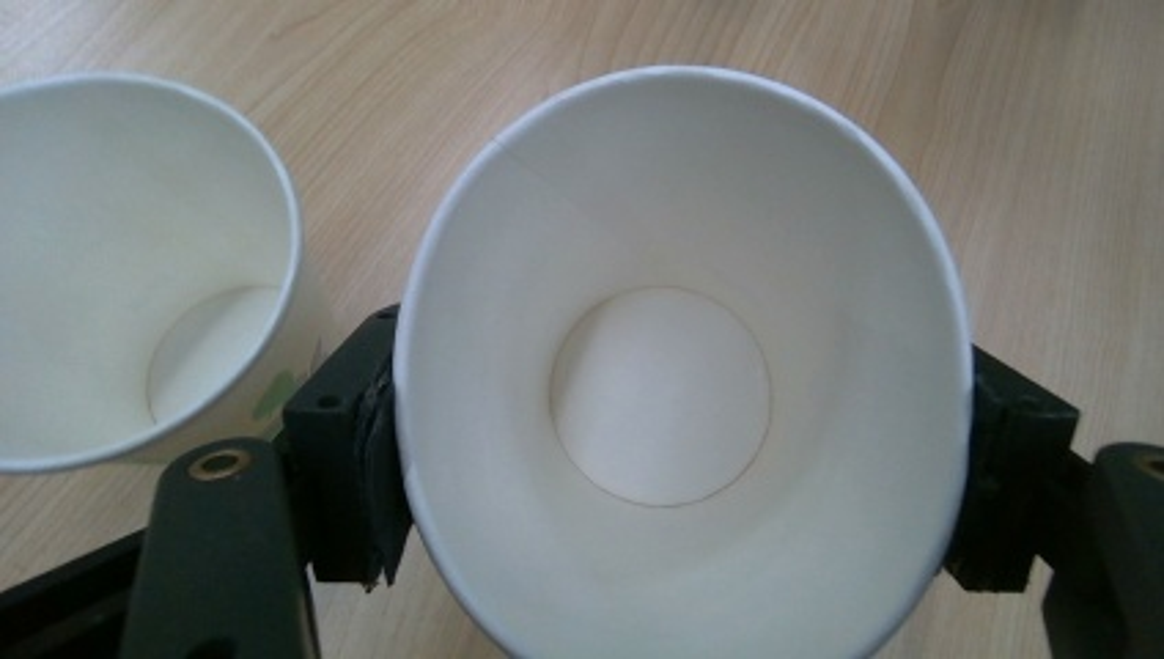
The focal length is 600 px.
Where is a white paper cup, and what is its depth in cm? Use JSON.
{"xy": [684, 336], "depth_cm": 12.2}
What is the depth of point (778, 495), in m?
0.095
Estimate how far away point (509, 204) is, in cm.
8.6
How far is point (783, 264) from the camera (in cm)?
9.6
